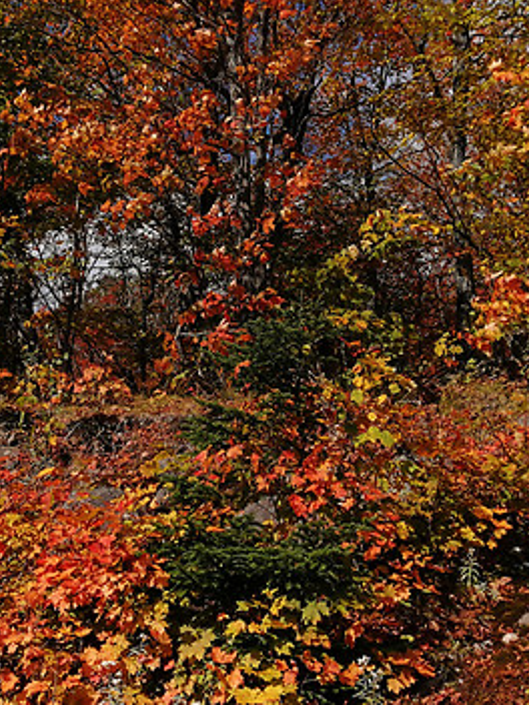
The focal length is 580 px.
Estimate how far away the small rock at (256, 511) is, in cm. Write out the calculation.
Opposite edges: (240, 511), (276, 511)
Physical span ≈ 30.5 cm
Apparent span = 276 − 240 = 36 px
Distance = focal length × physical span / apparent span = 580 × 30.5 / 36 = 491.4 cm
